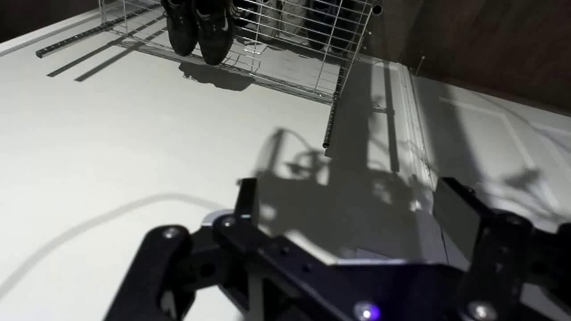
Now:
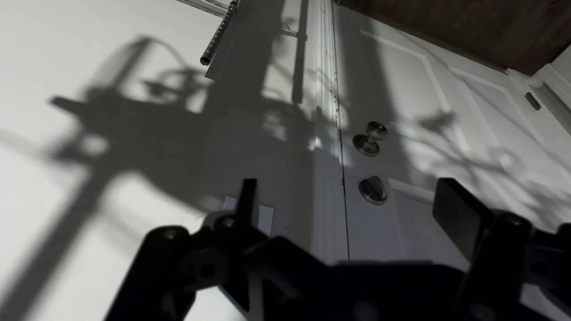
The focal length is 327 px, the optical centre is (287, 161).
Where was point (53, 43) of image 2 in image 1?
[228, 141]
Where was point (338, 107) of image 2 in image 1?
[429, 172]
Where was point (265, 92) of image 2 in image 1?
[370, 165]
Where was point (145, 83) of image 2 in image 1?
[287, 164]
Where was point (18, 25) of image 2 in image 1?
[207, 131]
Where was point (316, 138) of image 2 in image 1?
[416, 201]
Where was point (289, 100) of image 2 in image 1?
[389, 170]
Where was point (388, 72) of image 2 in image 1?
[469, 135]
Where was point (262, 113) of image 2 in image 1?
[370, 181]
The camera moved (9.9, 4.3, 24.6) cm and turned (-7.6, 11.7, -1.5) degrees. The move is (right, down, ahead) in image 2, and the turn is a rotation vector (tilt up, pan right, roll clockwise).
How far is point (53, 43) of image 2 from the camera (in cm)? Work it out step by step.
Same point in image 1: (228, 141)
Lens distortion: small
Without the rotation = (228, 141) rotated by (7.6, -11.7, 1.5) degrees = (155, 91)
Shift in x = 155 − 53 = 102 px
Pixels from centre = 155 − 287 = -132 px
Depth = (focal length × move right − pixels from centre × move ahead) ÷ shift = (327 × 9.9 − (-132) × 24.6) ÷ 102 = (3237.3 − (-3247.2)) ÷ 102 = 6484.5 ÷ 102 = 63.6 cm
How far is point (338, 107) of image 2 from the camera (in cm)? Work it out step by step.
Same point in image 1: (429, 172)
Lens distortion: small
Without the rotation = (429, 172) rotated by (7.6, -11.7, 1.5) degrees = (356, 132)
Shift in y = 132 − 107 = 25 px
Pixels from centre = 132 − 161 = -29 px
Depth = (focal length × move down − pixels from centre × move ahead) ÷ shift = (327 × 4.3 − (-29) × 24.6) ÷ 25 = (1406.1 − (-713.4)) ÷ 25 = 2119.5 ÷ 25 = 84.8 cm
